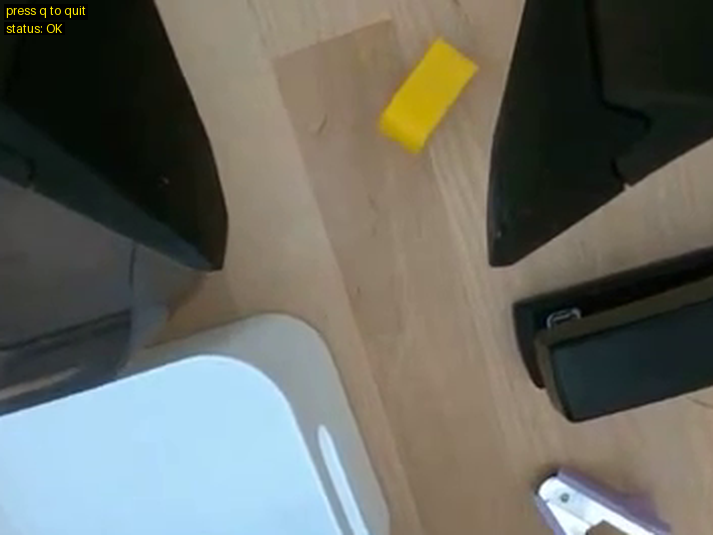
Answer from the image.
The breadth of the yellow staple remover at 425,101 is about 1.8 centimeters.
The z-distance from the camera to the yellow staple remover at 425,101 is 22.3 centimeters.
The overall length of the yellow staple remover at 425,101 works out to 3.8 centimeters.
